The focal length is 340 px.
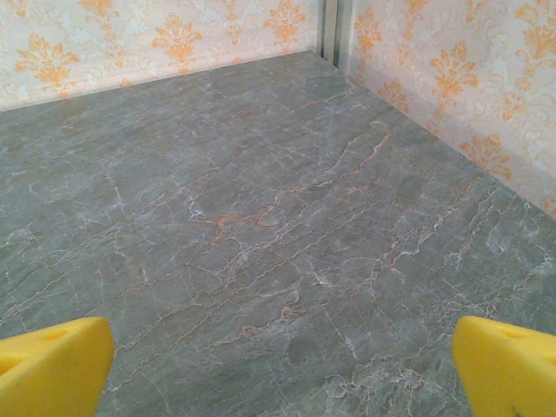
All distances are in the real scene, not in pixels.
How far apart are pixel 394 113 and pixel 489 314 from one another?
21.8 cm

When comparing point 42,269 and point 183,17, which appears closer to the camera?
point 42,269

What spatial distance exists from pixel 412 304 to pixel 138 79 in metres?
0.397

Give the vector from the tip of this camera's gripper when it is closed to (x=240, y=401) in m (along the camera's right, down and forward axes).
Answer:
(-0.019, 0.055, 0.062)

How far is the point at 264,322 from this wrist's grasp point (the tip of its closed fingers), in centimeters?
9.4

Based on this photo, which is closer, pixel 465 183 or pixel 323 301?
pixel 323 301

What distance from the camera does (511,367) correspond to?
72mm

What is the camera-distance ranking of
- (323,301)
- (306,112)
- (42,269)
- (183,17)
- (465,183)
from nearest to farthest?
(323,301), (42,269), (465,183), (306,112), (183,17)

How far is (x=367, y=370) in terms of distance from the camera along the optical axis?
16.3 centimetres

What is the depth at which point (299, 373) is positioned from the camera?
16.3cm

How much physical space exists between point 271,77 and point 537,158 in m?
0.283

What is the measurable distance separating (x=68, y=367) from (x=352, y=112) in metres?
0.321

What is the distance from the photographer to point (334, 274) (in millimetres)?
203

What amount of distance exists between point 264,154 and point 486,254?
0.181 metres

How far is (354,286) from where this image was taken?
0.197m

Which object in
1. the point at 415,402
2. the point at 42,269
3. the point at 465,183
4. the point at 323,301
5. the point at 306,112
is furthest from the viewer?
the point at 306,112

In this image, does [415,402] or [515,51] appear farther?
[515,51]

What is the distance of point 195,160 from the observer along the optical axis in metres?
0.290

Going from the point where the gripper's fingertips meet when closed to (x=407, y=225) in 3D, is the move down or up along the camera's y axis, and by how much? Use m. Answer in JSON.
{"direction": "up", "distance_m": 0.022}

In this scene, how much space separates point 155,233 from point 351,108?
0.230 meters

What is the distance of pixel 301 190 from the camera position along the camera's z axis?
0.258 meters

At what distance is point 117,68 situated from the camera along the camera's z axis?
0.399 metres

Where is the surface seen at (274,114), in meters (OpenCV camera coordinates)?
(-0.008, -0.093, 0.344)

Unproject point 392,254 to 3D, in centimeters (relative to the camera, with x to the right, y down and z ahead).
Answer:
(7.0, 3.1, 21.3)

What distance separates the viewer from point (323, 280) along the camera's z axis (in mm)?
201

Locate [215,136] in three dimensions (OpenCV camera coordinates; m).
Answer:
(-0.062, -0.064, 0.315)

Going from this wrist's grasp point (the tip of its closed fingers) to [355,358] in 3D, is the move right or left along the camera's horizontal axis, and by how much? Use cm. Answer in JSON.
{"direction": "right", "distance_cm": 3.6}
